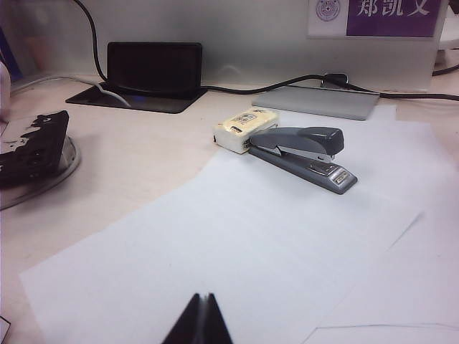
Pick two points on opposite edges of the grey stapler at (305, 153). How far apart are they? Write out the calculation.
Real size ≈ 5.9 cm
Opposite edges: (296, 175), (317, 127)
Size in pixels = √((317 - 296)² + (175 - 127)²) = 52 px
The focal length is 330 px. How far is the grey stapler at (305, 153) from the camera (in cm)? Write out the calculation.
Depth = focal length · real size / size in pixels = 330 · 5.9 / 52 = 37.4 cm
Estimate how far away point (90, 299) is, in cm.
26.1
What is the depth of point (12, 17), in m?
0.757
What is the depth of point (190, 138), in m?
0.470
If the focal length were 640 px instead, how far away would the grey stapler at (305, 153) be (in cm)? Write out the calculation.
Depth = focal length · real size / size in pixels = 640 · 5.9 / 52 = 72.6 cm
